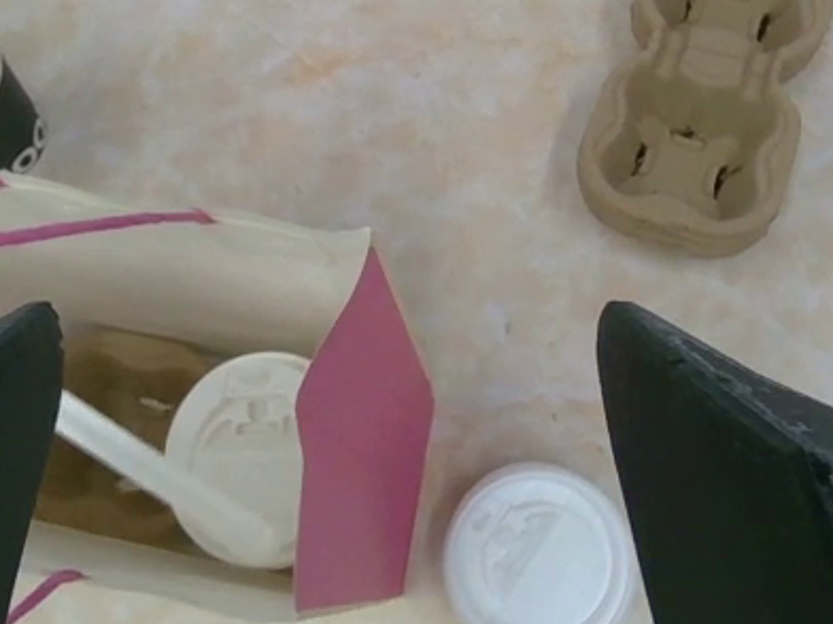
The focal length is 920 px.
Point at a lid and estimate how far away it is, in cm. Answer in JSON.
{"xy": [536, 535], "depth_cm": 45.2}
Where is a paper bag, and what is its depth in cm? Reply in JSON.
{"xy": [236, 285], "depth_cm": 36.8}
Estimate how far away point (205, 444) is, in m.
0.39
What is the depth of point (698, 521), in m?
0.11
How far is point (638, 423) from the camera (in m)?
0.13
